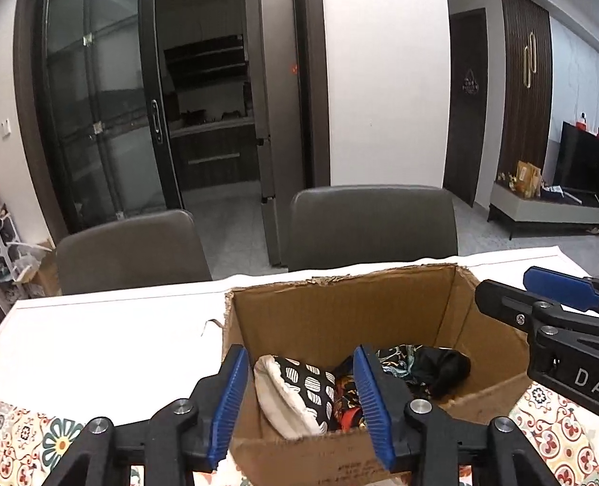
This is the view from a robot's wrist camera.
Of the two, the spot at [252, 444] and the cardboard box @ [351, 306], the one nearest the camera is the spot at [252, 444].
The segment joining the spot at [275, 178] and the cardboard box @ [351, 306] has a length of 131.7 cm.
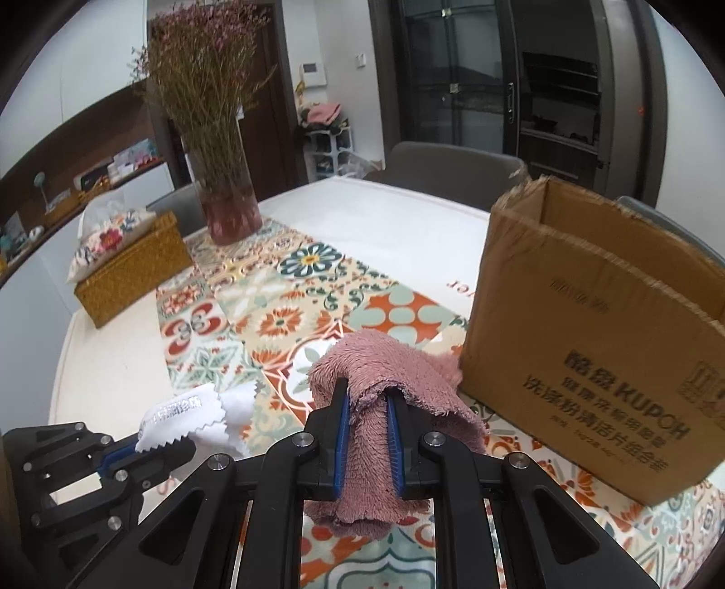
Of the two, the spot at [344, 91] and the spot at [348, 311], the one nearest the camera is the spot at [348, 311].
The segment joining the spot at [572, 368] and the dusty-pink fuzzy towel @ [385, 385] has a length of 10.7 cm.
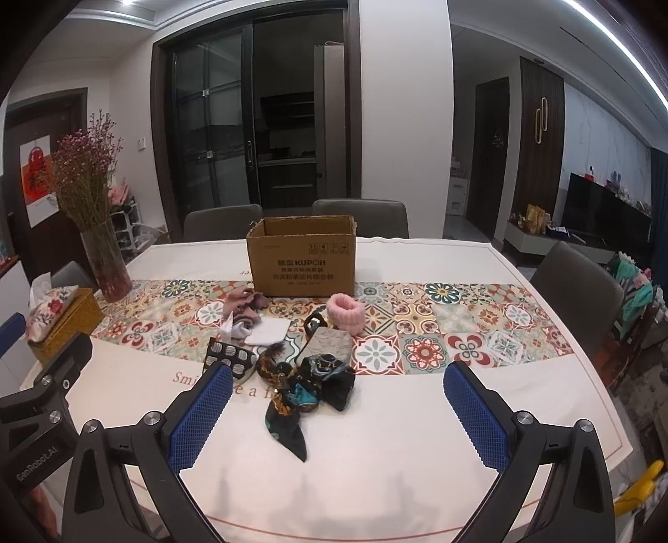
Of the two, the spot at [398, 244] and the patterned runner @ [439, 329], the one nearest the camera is the patterned runner @ [439, 329].
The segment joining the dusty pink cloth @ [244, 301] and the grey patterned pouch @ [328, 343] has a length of 21.1 cm.
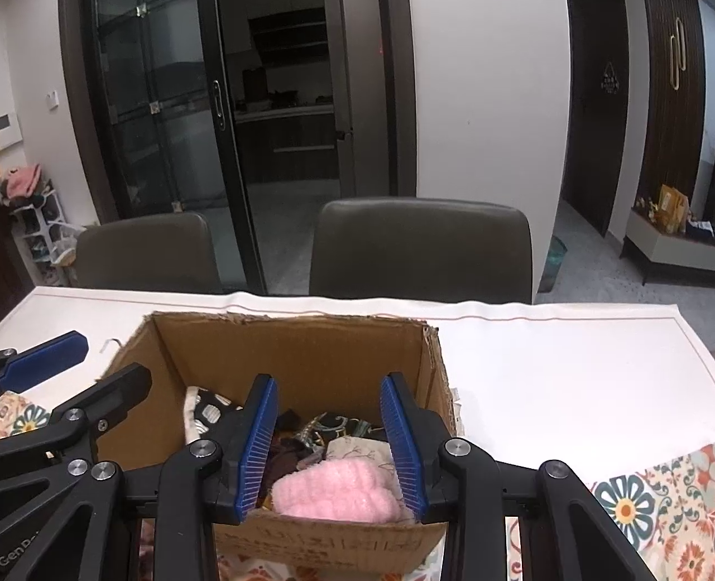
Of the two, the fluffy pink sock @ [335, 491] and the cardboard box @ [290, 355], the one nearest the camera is the fluffy pink sock.
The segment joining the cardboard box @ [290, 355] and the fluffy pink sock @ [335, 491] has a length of 11.3 cm.
